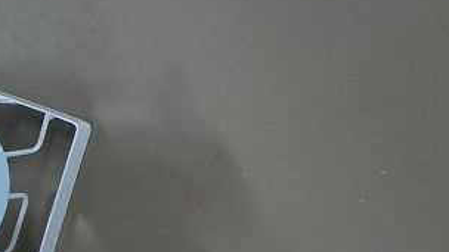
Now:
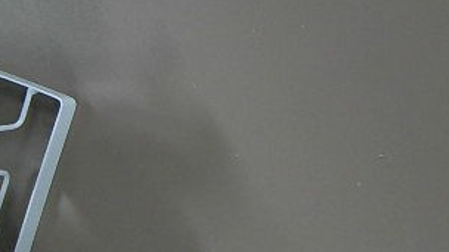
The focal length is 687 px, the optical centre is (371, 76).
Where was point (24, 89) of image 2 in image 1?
[41, 114]
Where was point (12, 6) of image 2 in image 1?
[29, 35]
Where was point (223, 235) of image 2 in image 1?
[233, 251]
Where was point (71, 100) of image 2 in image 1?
[86, 125]
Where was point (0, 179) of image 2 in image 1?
[20, 201]
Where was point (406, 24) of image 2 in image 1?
[404, 46]
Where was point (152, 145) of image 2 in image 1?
[164, 166]
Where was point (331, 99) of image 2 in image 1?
[334, 119]
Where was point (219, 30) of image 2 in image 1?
[226, 54]
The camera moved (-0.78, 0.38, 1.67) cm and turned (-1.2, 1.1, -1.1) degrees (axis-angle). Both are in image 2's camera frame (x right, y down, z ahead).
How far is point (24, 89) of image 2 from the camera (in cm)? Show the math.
Match in image 1: (41, 114)
Lens distortion: small
Without the rotation = (41, 114) rotated by (1.2, -1.1, 1.1) degrees = (24, 93)
Disparity in y = 93 - 89 = 4 px, too small to triangulate
Depth ~ 45.3 cm
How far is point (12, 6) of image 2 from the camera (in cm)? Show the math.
Match in image 1: (29, 35)
Lens distortion: small
Without the rotation = (29, 35) rotated by (1.2, -1.1, 1.1) degrees = (13, 13)
Disparity in y = 13 - 6 = 7 px, too small to triangulate
Depth ~ 45.9 cm
